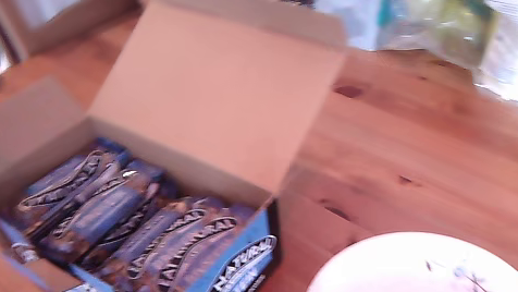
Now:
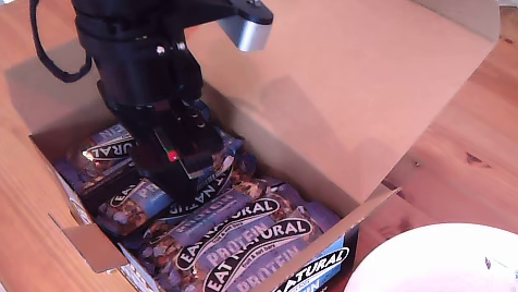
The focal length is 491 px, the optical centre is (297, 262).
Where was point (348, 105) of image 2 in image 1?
[287, 140]
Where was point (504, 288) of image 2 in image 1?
[445, 285]
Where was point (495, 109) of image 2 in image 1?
[419, 136]
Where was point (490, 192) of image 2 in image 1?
[423, 206]
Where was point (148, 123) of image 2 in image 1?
moved
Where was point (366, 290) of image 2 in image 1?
out of view
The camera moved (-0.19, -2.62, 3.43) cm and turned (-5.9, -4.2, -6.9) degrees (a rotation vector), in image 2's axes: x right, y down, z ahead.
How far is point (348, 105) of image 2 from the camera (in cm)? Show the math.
Match in image 1: (287, 140)
Lens distortion: small
Corrected for the turn = (287, 140) rotated by (5.9, 4.2, 6.9) degrees = (342, 86)
Shift in y = 86 - 105 = -19 px
Pixels from centre = 86 - 262 = -176 px
Depth = (focal length × move down - pixels from centre × move ahead) / shift = (491 × (-2.62) - (-176) × 3.43) / (-19) = (-1286.42 - (-603.68)) / (-19) = -682.74 / (-19) = 35.9 cm
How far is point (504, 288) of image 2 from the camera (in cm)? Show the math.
Match in image 1: (445, 285)
Lens distortion: small
Corrected for the turn = (445, 285) rotated by (5.9, 4.2, 6.9) degrees = (484, 255)
Shift in y = 255 - 288 = -33 px
Pixels from centre = 255 - 262 = -7 px
Depth = (focal length × move down - pixels from centre × move ahead) / shift = (491 × (-2.62) - (-7) × 3.43) / (-33) = (-1286.42 - (-24.01)) / (-33) = -1262.41 / (-33) = 38.3 cm
